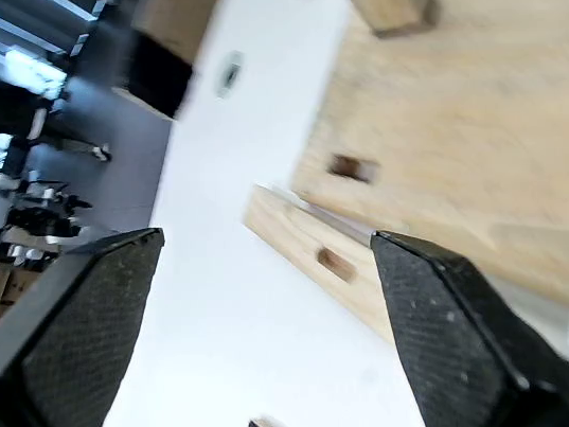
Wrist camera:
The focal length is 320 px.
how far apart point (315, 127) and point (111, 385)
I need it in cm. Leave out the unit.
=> 20.1
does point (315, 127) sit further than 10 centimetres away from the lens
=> Yep
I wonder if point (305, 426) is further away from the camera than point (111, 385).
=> Yep
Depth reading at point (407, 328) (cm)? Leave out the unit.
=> 7.8
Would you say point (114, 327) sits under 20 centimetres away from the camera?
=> Yep
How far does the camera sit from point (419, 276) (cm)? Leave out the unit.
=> 7.1
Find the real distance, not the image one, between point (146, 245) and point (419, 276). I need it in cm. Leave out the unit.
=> 7.2
